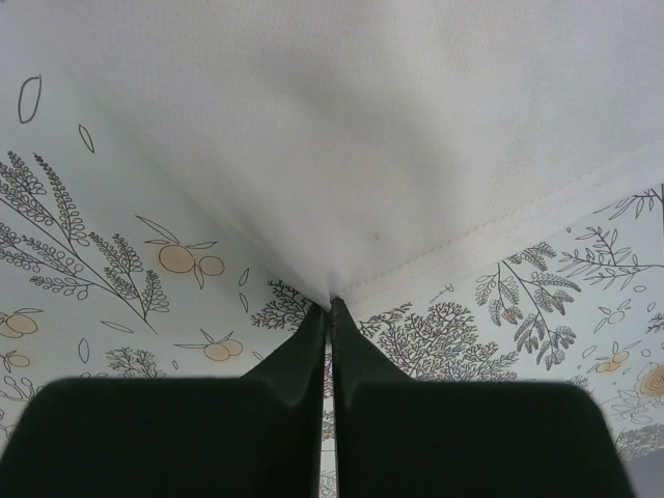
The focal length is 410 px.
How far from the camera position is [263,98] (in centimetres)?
10.1

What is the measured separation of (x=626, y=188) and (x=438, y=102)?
0.258ft

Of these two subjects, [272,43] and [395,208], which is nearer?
[272,43]

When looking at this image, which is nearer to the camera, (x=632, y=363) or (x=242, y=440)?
(x=242, y=440)

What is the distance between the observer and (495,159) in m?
0.12

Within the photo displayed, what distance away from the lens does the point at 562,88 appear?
0.11 meters

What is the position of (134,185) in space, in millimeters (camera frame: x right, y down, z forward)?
(-54, -19, 111)

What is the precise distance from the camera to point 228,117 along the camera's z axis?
103 millimetres

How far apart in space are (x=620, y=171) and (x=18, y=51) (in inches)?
6.67

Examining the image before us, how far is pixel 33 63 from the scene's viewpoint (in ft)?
0.30

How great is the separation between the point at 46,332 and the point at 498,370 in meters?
0.19

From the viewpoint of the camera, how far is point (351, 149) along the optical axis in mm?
114

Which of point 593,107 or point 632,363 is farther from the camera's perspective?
point 632,363

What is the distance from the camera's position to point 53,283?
0.13 meters

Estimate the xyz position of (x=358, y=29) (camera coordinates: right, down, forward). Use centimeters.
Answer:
(0.6, -5.2, 9.5)

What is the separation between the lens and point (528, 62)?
0.11 m

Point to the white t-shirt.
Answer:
(342, 125)

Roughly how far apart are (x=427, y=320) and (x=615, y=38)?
0.11m
